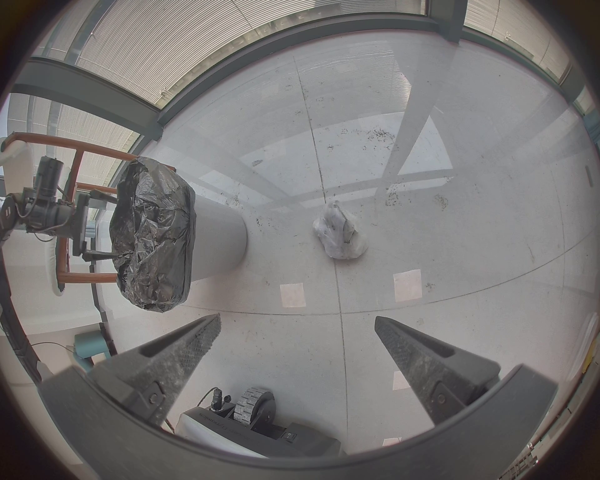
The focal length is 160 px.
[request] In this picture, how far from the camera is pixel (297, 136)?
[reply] about 0.371 metres
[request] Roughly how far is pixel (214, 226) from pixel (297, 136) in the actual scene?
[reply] about 0.297 metres
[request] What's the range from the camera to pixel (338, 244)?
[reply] about 0.277 metres
